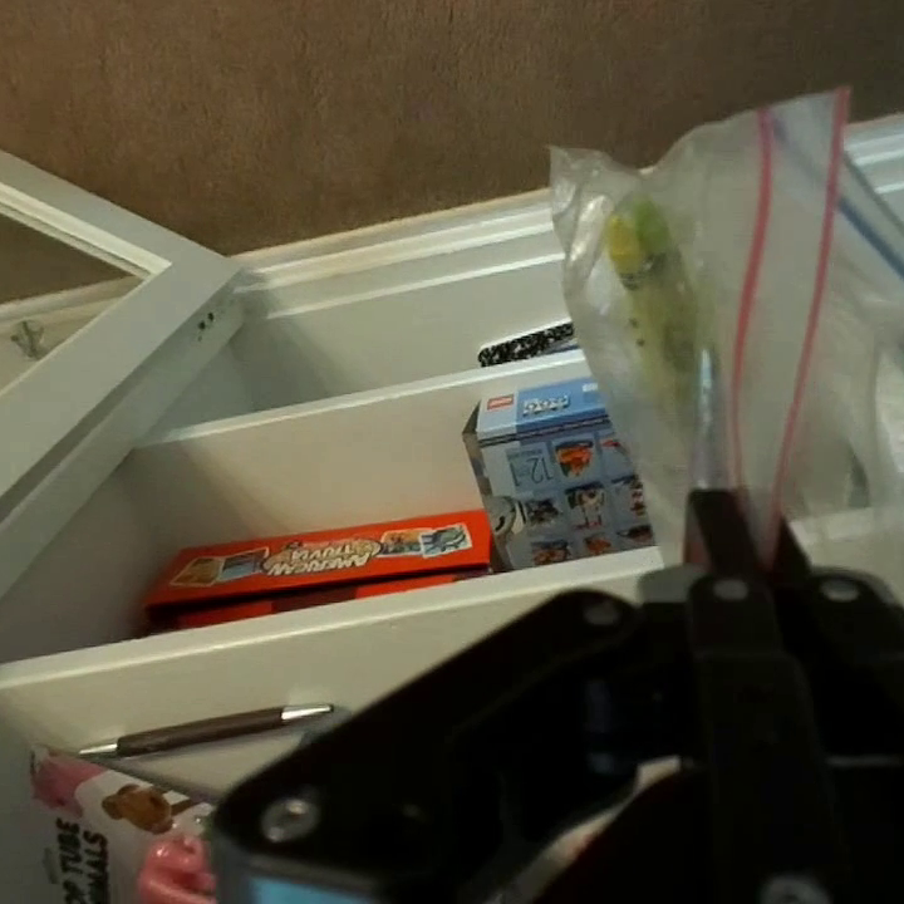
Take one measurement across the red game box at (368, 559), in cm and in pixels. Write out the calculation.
Real size ≈ 27.5 cm
Edges: (148, 594), (490, 540)
Size in pixels = √((490 - 148)² + (594 - 540)²) = 346 px
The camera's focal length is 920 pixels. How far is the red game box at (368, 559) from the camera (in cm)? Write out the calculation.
Depth = focal length × real size / size in pixels = 920 × 27.5 / 346 = 73.1 cm
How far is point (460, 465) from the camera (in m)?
0.74
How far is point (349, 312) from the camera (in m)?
1.00
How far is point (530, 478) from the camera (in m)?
0.68
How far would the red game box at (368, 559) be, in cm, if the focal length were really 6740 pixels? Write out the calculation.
Depth = focal length × real size / size in pixels = 6740 × 27.5 / 346 = 535.7 cm
